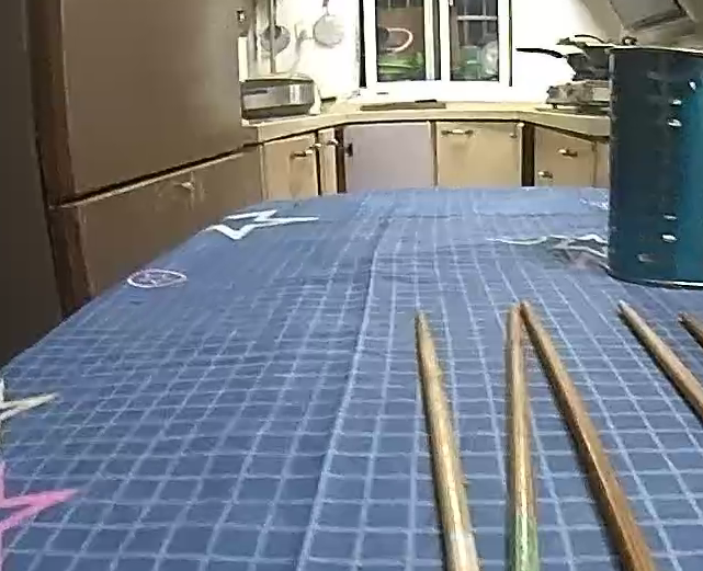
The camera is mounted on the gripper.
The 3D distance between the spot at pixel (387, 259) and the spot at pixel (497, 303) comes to 11.2 cm.
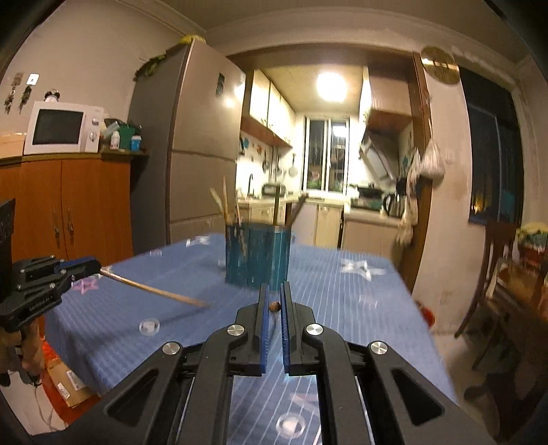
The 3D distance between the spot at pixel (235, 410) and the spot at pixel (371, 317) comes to 29.4 cm.
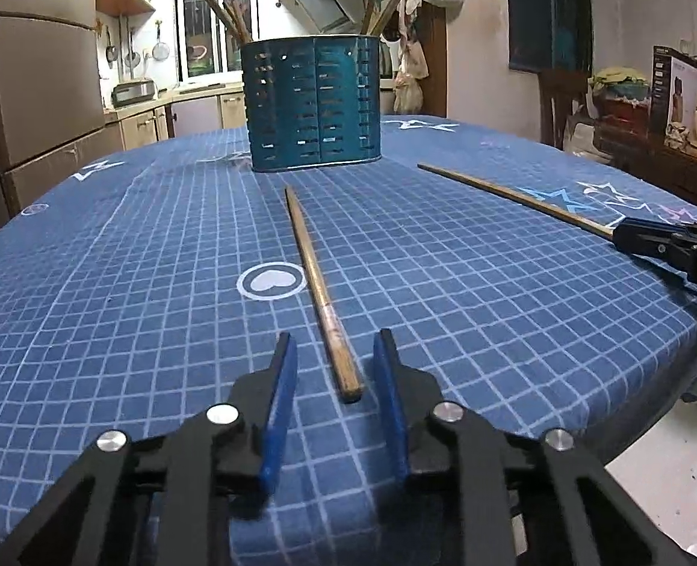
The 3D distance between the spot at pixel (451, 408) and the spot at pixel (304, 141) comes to 34.2 cm.
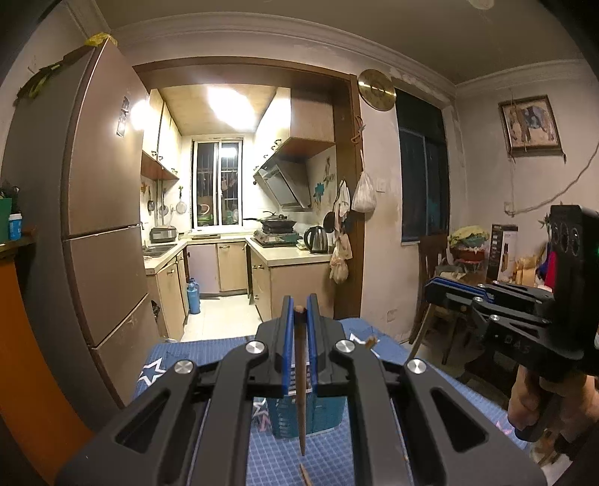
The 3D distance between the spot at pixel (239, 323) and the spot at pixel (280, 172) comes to 158.5 cm.
